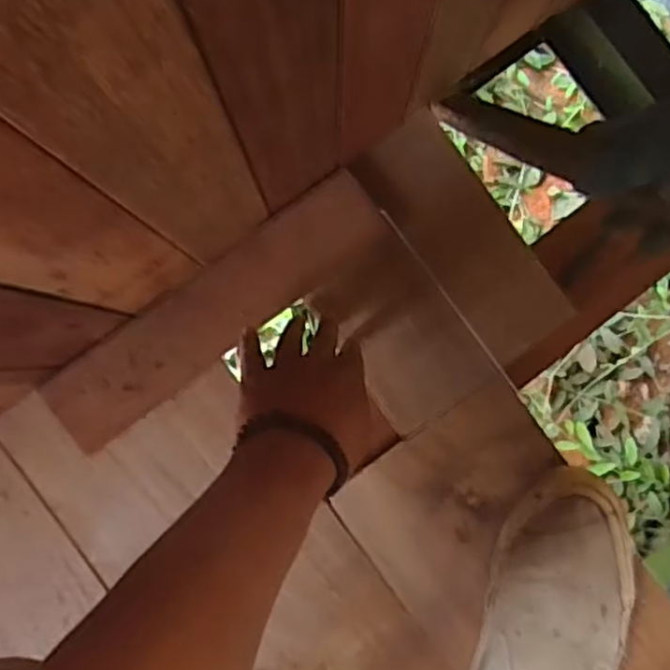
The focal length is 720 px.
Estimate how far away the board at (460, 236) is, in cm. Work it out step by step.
Endpoints: (386, 137), (539, 339)
Real size ≈ 21.0 cm
Apparent size = √((539 - 386)² + (339 - 137)²) = 253 px
Distance from the camera = focal length × real size / apparent size = 720 × 21.0 / 253 = 59.8 cm
